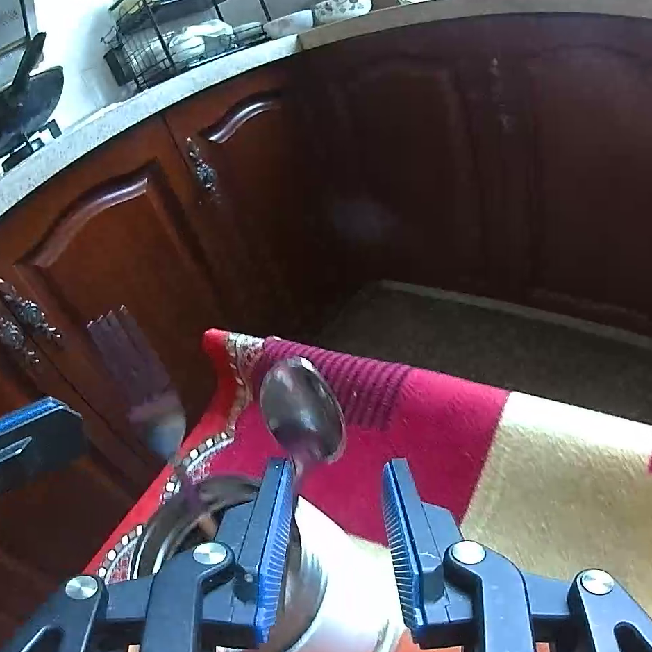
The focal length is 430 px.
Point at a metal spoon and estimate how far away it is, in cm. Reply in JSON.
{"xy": [304, 417], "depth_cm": 12.7}
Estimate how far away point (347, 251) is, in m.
1.119
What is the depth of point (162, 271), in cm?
70.9
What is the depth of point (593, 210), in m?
0.679
